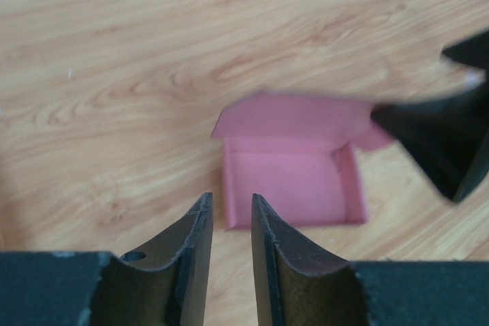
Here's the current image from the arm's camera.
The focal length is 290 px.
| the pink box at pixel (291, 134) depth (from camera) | 0.26m |
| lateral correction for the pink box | right |
